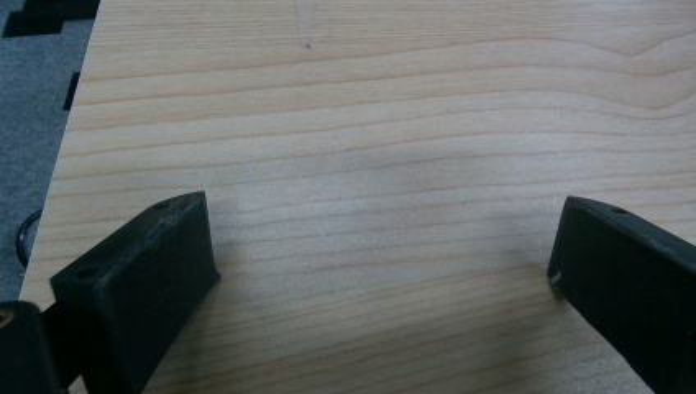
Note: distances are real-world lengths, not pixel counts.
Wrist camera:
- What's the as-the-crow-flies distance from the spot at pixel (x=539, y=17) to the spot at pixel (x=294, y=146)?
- 11.1 centimetres.
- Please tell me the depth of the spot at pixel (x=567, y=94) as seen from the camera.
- 12.3 centimetres.
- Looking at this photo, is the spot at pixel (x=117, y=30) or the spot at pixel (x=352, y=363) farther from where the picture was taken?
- The spot at pixel (x=117, y=30).
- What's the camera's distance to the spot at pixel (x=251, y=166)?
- 10.9 centimetres.
